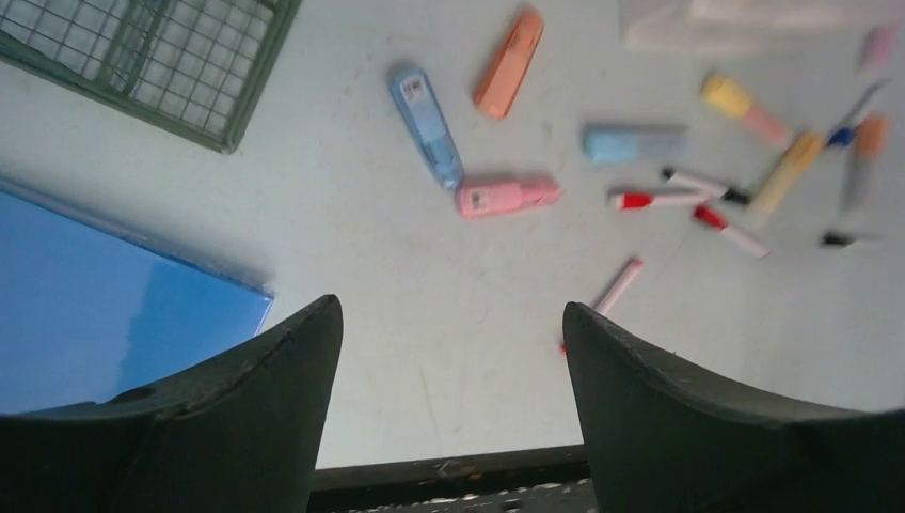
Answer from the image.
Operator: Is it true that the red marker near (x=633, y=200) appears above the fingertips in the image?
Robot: Yes.
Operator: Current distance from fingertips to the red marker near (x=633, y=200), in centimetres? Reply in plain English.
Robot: The distance separating the red marker near (x=633, y=200) from the fingertips is 28.9 cm.
